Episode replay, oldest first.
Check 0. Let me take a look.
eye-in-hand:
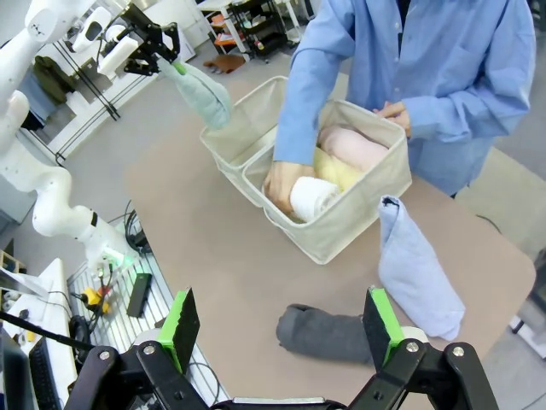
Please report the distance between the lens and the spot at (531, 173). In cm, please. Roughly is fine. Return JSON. {"estimate_cm": 139}
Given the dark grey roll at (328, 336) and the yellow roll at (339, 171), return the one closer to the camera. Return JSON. {"estimate": "dark grey roll"}
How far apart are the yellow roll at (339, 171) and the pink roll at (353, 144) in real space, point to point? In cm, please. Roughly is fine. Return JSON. {"estimate_cm": 7}
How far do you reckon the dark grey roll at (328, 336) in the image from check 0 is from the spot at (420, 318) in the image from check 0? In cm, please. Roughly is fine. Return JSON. {"estimate_cm": 16}
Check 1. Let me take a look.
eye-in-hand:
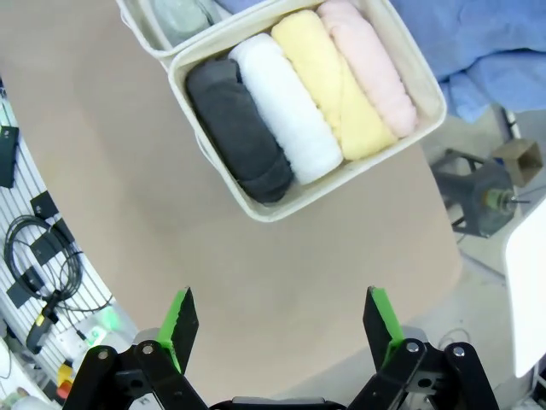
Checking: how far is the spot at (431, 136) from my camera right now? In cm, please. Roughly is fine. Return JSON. {"estimate_cm": 144}
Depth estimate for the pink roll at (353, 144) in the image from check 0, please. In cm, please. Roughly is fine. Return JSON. {"estimate_cm": 63}
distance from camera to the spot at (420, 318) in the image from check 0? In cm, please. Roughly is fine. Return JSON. {"estimate_cm": 45}
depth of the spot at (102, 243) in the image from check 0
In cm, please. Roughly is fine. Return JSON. {"estimate_cm": 95}
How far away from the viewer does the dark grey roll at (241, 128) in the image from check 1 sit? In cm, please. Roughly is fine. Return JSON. {"estimate_cm": 38}
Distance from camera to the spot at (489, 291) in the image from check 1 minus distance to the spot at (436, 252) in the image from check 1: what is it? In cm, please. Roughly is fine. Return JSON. {"estimate_cm": 117}
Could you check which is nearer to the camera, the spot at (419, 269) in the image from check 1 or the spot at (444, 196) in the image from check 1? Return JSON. {"estimate": "spot at (419, 269) in the image from check 1"}
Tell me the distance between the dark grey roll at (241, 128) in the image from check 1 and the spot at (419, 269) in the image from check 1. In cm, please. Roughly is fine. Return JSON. {"estimate_cm": 41}
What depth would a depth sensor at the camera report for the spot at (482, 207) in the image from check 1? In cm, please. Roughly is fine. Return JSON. {"estimate_cm": 106}
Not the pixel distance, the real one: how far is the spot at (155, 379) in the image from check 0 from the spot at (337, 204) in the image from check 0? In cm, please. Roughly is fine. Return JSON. {"estimate_cm": 46}
